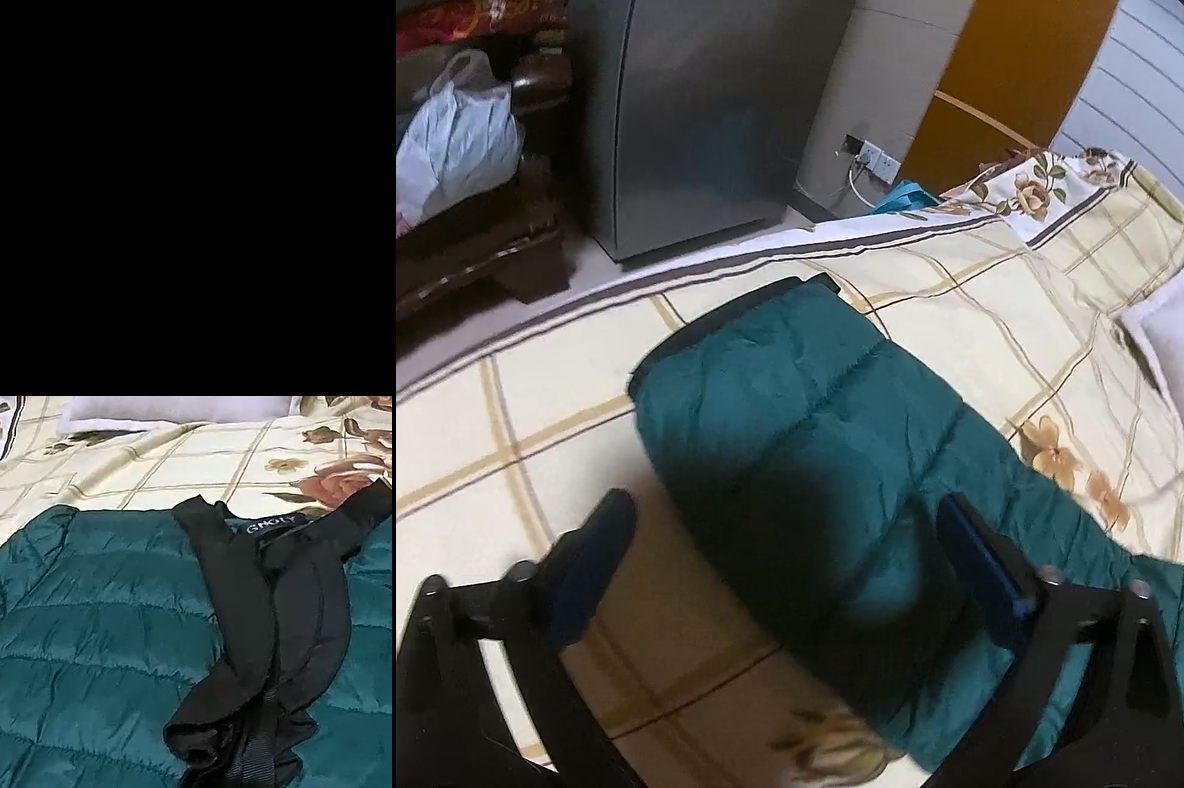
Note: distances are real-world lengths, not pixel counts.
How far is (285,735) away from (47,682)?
137mm

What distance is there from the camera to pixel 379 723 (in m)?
0.173

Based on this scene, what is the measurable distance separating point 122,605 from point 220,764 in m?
0.138

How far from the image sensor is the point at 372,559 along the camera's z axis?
261mm

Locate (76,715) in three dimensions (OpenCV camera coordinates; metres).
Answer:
(-0.063, 0.061, 0.208)

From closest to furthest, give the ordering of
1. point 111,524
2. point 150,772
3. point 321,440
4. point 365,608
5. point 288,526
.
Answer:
point 150,772 → point 365,608 → point 288,526 → point 111,524 → point 321,440

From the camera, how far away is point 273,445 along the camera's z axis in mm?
515

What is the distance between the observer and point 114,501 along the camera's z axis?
0.463 metres

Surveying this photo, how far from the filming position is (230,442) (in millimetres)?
549

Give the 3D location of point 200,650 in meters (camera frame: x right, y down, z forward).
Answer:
(0.003, 0.032, 0.231)

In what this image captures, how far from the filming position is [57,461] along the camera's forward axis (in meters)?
0.646

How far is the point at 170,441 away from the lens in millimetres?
599

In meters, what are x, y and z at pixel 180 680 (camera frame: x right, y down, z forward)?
(-0.008, 0.046, 0.218)

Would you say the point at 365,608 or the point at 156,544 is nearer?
the point at 365,608

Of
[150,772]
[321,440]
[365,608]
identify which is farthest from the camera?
[321,440]

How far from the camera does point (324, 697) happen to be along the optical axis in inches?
7.52

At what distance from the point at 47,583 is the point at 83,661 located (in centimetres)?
9.6

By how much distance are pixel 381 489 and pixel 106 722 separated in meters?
0.258

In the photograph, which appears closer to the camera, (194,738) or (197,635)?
(194,738)

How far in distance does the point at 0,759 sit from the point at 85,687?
6.1 centimetres

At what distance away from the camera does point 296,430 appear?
0.554 meters

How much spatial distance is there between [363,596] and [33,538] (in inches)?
10.55

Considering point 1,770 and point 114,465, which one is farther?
point 114,465
